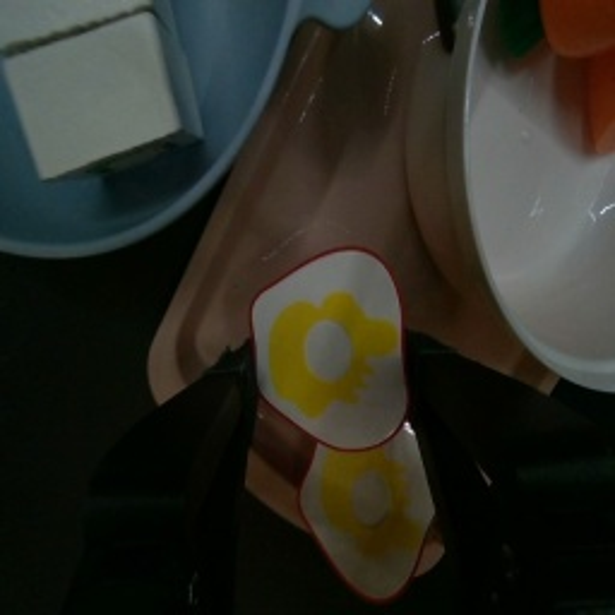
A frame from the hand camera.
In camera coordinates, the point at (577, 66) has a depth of 142 mm.
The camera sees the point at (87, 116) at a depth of 96 mm.
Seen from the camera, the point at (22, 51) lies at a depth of 94 mm.
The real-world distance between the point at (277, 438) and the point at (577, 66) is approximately 159 mm.
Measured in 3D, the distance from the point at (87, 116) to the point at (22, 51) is 19 mm.
